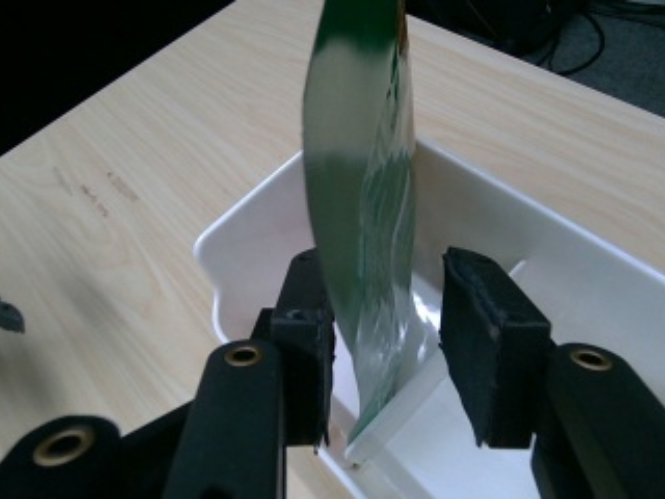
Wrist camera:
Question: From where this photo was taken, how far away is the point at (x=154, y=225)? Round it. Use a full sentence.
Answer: By my estimate, the point at (x=154, y=225) is 0.36 m from the camera.

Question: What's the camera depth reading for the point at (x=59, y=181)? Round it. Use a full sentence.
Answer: The image puts the point at (x=59, y=181) at a depth of 0.41 m.

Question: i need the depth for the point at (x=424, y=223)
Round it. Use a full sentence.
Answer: The point at (x=424, y=223) is at a depth of 0.27 m.

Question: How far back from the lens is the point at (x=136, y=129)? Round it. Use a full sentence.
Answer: In camera coordinates, the point at (x=136, y=129) has a depth of 0.43 m.

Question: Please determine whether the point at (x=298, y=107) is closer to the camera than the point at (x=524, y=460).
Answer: nope

